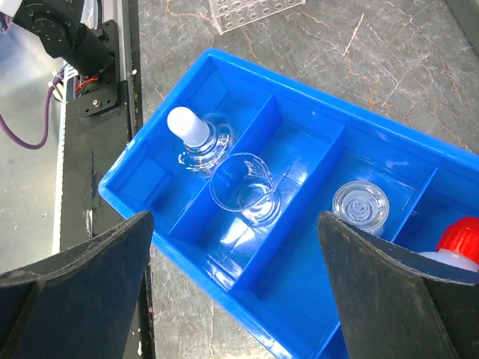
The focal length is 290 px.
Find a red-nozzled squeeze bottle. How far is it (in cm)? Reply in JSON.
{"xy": [460, 239], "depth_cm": 22.3}
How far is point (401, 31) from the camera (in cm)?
35.4
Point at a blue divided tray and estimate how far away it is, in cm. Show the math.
Position in the image: (187, 254)
Opposite edges: (200, 287), (363, 109)
Size in the image = sqrt((363 - 200)^2 + (287 - 109)^2) = 241 px
Physical size: about 19.7 cm
Distance = focal length * physical size / size in the image = 290 * 19.7 / 241 = 23.7 cm
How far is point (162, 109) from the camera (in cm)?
31.4
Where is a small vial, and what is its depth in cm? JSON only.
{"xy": [361, 207], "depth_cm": 20.9}
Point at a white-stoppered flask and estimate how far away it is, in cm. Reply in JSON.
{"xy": [196, 140], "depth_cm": 29.3}
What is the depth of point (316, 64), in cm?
37.4
